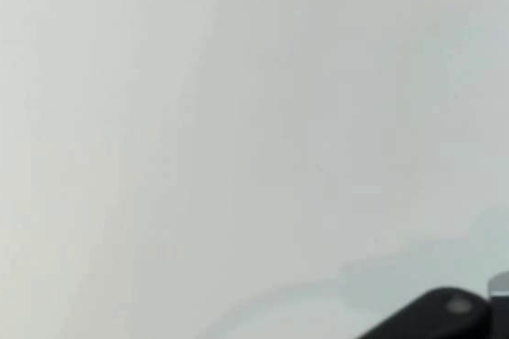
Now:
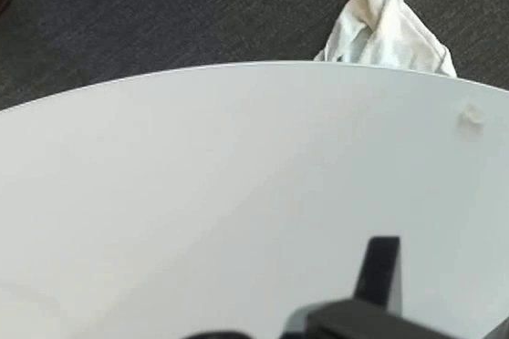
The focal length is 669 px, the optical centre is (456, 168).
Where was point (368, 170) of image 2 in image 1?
[295, 68]
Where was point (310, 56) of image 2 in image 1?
hidden
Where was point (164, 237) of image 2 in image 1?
[52, 290]
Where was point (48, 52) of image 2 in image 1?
hidden
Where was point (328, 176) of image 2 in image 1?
[241, 101]
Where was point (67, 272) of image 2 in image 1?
out of view
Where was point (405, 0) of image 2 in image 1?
out of view
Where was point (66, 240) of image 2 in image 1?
out of view
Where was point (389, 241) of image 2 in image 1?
on the gripper
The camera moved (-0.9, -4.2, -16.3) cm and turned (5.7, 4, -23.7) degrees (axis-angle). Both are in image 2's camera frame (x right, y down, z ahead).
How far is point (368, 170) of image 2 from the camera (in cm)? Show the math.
Match in image 1: (295, 68)
Lens distortion: small
With the camera's turn undone = (295, 68) rotated by (-5.7, -4, 23.7) degrees = (290, 67)
Shift in y = 67 - 170 = -103 px
Pixels from centre = 67 - 168 = -101 px
Depth = (focal length * move down - pixels from centre * move ahead) / shift = (669 * (-4.2) - (-101) * (-16.3)) / (-103) = (-2809.8 - 1646.3) / (-103) = -4456.1 / (-103) = 43.3 cm
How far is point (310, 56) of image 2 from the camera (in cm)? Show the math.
Match in image 1: hidden, so can't triangulate
Depth by eye ≈ 115.0 cm
